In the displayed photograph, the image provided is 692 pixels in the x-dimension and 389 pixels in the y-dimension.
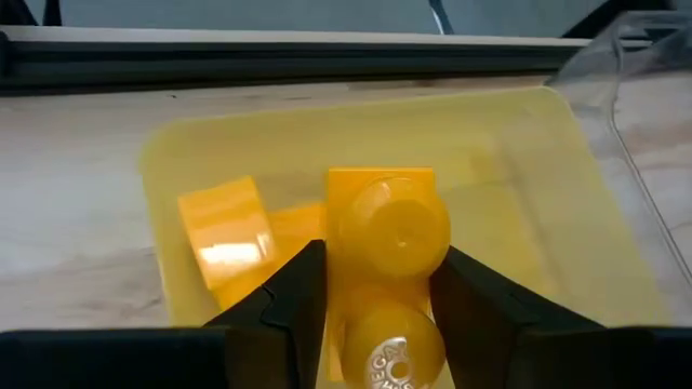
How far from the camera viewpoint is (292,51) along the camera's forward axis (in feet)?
0.77

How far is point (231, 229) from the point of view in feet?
0.45

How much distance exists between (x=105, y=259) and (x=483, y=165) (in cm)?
25.9

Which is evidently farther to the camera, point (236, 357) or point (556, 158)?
point (556, 158)

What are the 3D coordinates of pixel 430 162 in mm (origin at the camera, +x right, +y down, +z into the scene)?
(62, -26, 262)

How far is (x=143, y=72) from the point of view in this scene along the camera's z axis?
19.6 cm

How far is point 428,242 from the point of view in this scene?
3.21 inches

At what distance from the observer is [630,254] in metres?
0.25

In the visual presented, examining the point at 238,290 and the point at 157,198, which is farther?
the point at 157,198

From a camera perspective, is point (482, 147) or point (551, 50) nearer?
point (482, 147)

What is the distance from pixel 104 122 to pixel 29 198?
0.172ft

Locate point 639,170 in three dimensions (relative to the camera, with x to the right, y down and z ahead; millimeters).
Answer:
(293, -27, 347)

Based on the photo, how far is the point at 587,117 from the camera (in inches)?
13.59

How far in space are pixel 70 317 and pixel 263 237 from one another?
108 mm

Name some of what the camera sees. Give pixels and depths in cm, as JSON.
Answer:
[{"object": "yellow-orange brick", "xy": [388, 231], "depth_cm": 8.0}]

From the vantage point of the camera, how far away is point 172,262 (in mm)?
185

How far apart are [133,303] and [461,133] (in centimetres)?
24.8

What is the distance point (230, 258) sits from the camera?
0.13 m
